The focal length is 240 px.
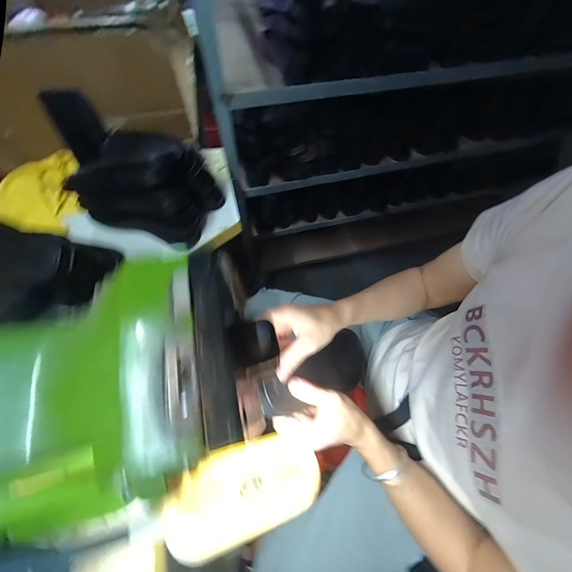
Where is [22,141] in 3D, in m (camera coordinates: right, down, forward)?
(-0.620, -0.340, 0.576)

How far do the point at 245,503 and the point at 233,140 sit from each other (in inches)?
27.50

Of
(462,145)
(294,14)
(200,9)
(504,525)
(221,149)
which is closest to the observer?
(504,525)

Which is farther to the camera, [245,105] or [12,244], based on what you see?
[245,105]

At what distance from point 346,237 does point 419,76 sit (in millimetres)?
681

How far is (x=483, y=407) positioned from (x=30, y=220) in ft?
2.790

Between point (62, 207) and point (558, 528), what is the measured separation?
0.864 metres

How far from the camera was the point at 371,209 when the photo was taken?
0.994 metres

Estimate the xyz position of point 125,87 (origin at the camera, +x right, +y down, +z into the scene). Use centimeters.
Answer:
(-33.3, -41.1, 50.6)

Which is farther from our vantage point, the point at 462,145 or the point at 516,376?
the point at 462,145

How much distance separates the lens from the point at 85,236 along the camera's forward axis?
523 millimetres

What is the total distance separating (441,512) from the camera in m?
0.287

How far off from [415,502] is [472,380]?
0.166 m

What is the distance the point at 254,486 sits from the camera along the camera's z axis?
11.9cm

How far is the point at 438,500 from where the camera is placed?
29.8 cm

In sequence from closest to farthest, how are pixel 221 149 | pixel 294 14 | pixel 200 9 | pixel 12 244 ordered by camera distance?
1. pixel 12 244
2. pixel 200 9
3. pixel 294 14
4. pixel 221 149

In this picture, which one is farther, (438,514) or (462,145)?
(462,145)

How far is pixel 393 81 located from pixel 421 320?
534 mm

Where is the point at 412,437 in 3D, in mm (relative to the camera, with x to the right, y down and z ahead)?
(191, 229, 369)

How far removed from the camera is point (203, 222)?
1.802 feet

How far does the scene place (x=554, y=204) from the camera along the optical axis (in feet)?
0.700

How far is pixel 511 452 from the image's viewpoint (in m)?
0.199

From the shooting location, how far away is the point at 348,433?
0.917ft
